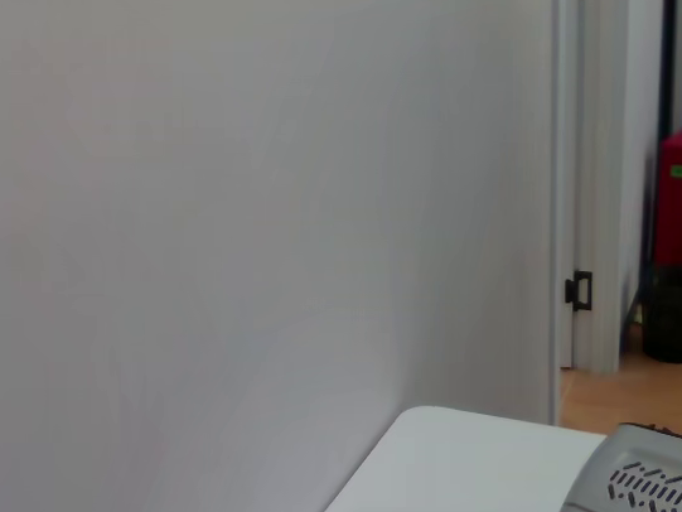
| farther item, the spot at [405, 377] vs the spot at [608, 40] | The spot at [608, 40] |
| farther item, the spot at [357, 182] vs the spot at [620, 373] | The spot at [620, 373] |
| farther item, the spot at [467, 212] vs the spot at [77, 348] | The spot at [467, 212] |
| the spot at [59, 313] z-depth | 378 millimeters |
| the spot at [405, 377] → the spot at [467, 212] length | 260 millimeters |
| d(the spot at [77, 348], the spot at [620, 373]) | 2368 millimeters |
